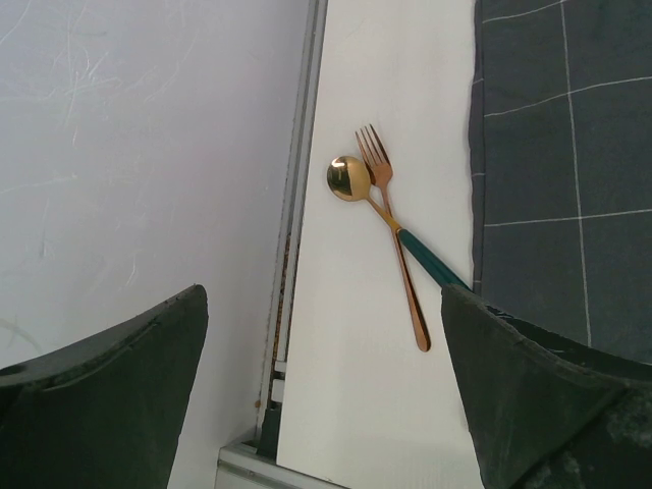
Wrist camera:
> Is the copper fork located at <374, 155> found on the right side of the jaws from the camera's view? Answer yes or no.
Yes.
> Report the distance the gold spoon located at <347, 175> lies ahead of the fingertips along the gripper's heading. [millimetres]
208 millimetres.
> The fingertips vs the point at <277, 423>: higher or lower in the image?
Higher.
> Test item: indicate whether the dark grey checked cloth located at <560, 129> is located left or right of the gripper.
Right.
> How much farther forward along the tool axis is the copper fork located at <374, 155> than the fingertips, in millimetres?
234 millimetres.
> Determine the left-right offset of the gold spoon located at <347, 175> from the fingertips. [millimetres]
Right: 21 millimetres.
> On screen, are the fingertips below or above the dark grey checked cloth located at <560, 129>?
Below.
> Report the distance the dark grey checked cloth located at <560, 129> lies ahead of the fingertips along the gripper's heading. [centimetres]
17.8 centimetres.
